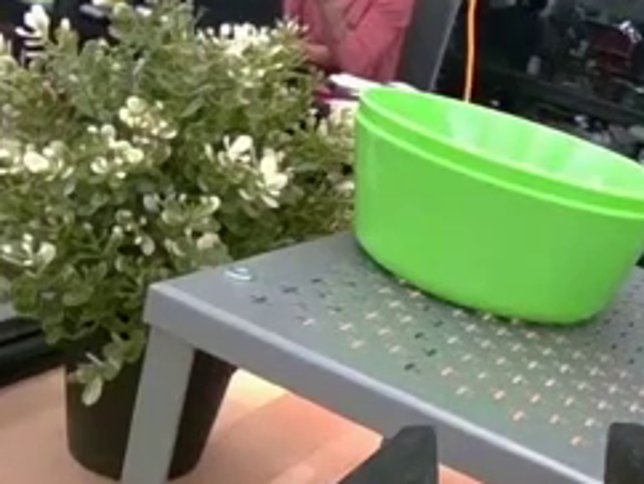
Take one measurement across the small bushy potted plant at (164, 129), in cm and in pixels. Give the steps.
True size ~ 14.5 cm
Edge pixels: (8, 301), (256, 30)
Size in the image = sqrt((256 - 8)**2 + (301 - 30)**2) = 367 px
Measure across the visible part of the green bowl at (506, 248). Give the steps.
True size ~ 9.4 cm
Edge pixels: (357, 193), (623, 278)
Size in the image = sqrt((623 - 357)**2 + (278 - 193)**2) = 279 px
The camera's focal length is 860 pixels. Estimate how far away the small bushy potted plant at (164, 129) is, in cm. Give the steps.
Depth = focal length * true size / size in the image = 860 * 14.5 / 367 = 34.0 cm
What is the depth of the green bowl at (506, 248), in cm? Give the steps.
Depth = focal length * true size / size in the image = 860 * 9.4 / 279 = 29.0 cm
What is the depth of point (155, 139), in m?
0.31
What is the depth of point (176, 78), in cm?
33.0
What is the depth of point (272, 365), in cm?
22.7
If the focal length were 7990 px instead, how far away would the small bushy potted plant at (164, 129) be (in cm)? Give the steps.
Depth = focal length * true size / size in the image = 7990 * 14.5 / 367 = 315.7 cm
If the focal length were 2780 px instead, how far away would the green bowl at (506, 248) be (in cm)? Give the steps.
Depth = focal length * true size / size in the image = 2780 * 9.4 / 279 = 93.7 cm
